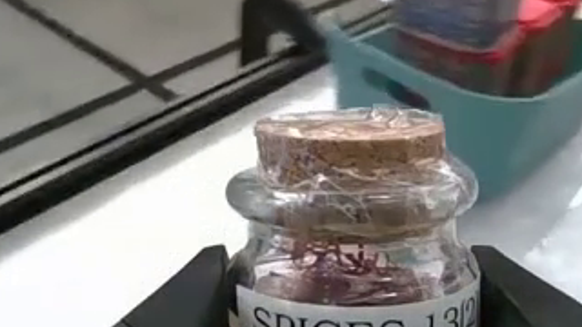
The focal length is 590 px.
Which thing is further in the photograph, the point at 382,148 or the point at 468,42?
the point at 468,42

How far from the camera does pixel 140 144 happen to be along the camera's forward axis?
36.9cm

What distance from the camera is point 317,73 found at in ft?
1.53

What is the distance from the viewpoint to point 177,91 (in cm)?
205.6

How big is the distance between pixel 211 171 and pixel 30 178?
0.342 feet

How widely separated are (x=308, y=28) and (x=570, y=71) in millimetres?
198

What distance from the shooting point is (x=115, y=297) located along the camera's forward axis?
28.4cm

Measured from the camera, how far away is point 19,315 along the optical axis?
0.27 meters

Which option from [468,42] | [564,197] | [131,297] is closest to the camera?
[131,297]

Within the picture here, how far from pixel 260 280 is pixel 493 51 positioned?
27.6 cm

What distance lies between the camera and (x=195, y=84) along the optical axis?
2.10m

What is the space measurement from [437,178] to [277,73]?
367 mm

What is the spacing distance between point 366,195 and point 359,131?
10 mm

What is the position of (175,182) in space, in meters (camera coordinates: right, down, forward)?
(-0.069, 0.012, 0.354)

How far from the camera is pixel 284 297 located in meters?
0.08

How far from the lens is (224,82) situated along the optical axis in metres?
0.42

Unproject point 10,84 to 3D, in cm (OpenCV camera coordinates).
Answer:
(-98.8, -27.7, 206.6)

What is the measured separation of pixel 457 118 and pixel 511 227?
0.241 feet

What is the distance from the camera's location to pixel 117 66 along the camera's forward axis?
7.182 feet

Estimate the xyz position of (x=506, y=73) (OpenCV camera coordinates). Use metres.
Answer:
(0.126, -0.053, 0.346)

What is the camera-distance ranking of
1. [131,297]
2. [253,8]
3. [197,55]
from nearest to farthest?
[131,297] → [253,8] → [197,55]

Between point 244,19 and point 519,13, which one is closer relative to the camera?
point 519,13

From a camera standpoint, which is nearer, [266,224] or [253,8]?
[266,224]
